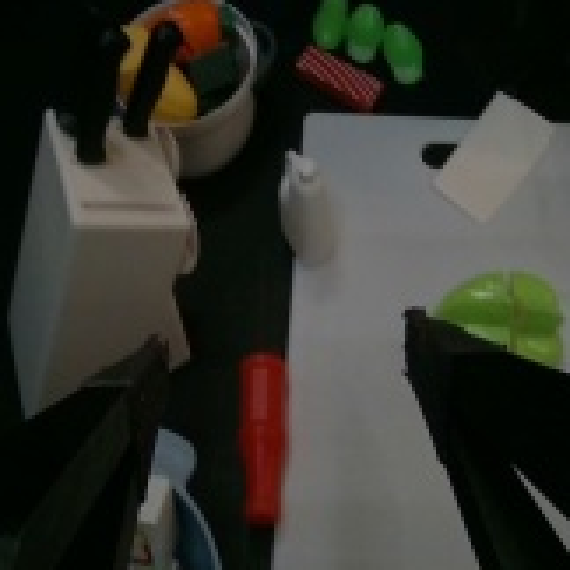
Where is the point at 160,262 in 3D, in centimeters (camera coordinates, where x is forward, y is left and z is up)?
(31.5, 7.1, 1.0)

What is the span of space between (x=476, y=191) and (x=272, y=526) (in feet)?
0.781

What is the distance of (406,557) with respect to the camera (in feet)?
1.026

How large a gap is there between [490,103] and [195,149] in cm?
24.4

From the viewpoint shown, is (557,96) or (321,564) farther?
(557,96)

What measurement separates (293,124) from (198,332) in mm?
162

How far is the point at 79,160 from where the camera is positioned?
11.68 inches

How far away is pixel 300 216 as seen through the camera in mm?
383

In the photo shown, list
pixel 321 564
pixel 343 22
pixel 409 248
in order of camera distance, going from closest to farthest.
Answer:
pixel 321 564, pixel 409 248, pixel 343 22

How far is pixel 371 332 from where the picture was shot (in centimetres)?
37.2

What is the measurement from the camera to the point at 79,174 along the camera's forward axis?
0.291 metres

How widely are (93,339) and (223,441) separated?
0.307 ft

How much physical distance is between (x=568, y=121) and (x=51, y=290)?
0.401m

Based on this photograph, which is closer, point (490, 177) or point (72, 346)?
point (72, 346)

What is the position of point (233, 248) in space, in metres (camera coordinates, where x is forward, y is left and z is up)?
(0.411, 0.038, 0.021)

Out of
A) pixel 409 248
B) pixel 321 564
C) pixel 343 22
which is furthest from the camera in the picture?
pixel 343 22

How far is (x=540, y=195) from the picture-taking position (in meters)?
0.413

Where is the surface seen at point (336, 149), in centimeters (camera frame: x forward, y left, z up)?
(44.1, -4.1, 8.2)

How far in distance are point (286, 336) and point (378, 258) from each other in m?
0.079

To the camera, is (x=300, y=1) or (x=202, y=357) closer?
(x=202, y=357)

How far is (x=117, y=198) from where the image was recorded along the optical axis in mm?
294

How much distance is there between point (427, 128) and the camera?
447 mm

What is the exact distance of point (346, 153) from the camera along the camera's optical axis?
439 mm
